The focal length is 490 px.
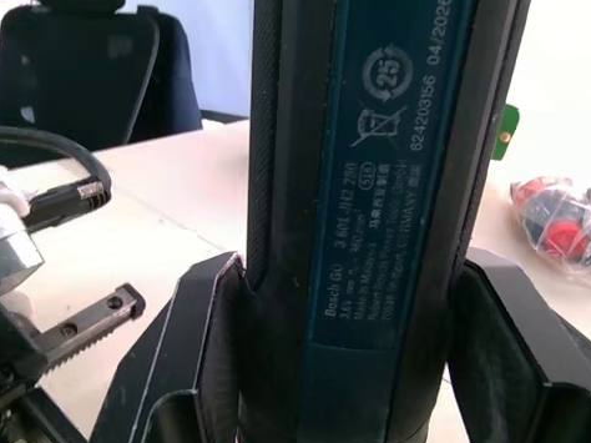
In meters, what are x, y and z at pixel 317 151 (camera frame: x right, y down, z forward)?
(0.003, -0.009, 0.065)

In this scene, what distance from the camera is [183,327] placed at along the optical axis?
0.068m

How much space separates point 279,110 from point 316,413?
0.160 ft

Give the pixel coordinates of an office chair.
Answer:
(82, 56)

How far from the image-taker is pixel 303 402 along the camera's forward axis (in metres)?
0.079

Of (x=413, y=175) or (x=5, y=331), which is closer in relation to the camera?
(x=413, y=175)

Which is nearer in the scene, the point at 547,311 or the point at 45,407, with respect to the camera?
the point at 547,311

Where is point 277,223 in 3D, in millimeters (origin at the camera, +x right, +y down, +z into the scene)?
(-3, 0, 70)

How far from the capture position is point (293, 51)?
0.063m

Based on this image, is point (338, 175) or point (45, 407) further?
point (45, 407)

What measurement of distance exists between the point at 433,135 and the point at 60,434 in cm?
12.5

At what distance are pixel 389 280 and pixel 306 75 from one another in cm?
3.0

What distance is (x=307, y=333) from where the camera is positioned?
73 millimetres

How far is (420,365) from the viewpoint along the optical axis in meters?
0.078

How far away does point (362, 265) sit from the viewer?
0.068 metres

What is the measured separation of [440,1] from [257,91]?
0.026 m

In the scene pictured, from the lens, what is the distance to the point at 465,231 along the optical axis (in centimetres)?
7.2

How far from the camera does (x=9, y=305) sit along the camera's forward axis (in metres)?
0.146
